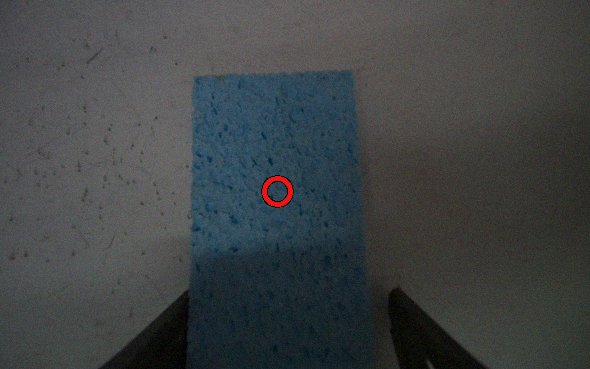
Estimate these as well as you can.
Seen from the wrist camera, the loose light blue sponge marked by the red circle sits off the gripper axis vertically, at 4.4 centimeters up.
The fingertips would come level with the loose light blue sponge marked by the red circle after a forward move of 1.5 centimeters.
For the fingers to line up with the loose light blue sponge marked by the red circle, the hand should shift 0.6 centimeters left.
